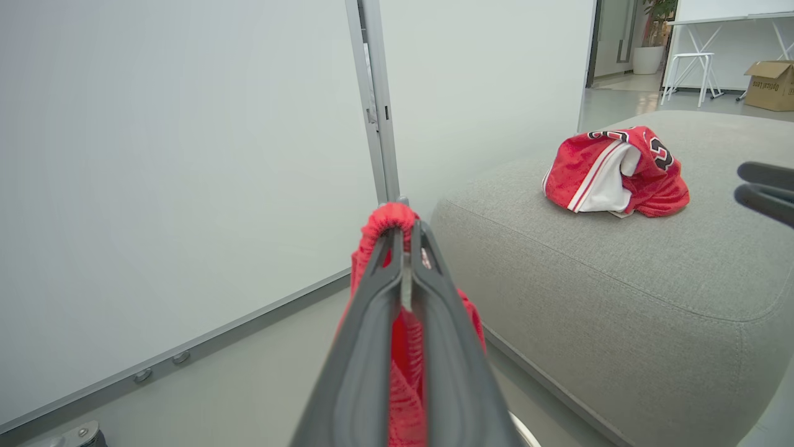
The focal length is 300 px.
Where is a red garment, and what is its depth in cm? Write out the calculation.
Location: (613, 174)
Opposite edges: (614, 211), (619, 130)
Apparent size = √((619 − 614)² + (211 − 130)²) = 81 px
Physical size ≈ 11.5 cm
Depth = focal length × physical size / apparent size = 300 × 11.5 / 81 = 42.6 cm
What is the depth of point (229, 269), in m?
0.693
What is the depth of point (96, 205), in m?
0.523
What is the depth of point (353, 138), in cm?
76.5
